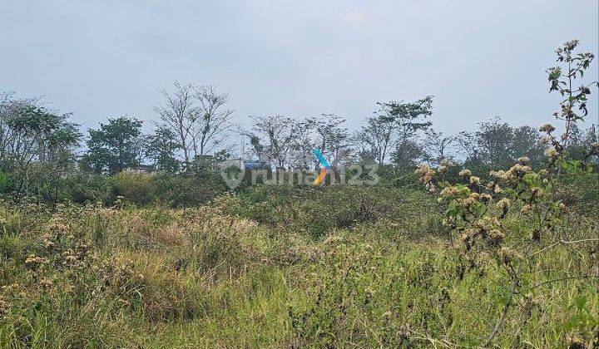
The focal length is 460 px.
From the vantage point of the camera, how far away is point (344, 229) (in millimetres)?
8586

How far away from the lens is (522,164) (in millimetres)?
2258

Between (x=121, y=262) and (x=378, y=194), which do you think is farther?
(x=378, y=194)

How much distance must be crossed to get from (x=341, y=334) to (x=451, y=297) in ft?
2.85

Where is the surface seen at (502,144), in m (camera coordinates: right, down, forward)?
(11.62, -1.73, 26.23)

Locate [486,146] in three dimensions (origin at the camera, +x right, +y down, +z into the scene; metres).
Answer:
(10.71, -1.60, 26.34)

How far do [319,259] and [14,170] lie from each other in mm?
11773

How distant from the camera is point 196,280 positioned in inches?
178

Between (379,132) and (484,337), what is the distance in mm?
25251

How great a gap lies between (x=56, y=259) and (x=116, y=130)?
2851cm

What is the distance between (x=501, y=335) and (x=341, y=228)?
637 centimetres

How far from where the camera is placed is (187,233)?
5.88 meters

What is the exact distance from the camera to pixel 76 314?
315 cm

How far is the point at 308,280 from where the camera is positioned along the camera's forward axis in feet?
12.1

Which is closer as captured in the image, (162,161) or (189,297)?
(189,297)

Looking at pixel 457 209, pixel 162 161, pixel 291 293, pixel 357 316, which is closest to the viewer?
pixel 457 209

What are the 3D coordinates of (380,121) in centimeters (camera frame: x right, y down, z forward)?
(477, -311, 2703)

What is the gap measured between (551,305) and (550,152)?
131cm

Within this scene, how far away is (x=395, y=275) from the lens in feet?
11.9

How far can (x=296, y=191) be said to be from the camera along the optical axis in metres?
15.0

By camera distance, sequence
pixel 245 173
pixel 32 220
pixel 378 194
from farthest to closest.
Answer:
1. pixel 245 173
2. pixel 378 194
3. pixel 32 220

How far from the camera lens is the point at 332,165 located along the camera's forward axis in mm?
22359
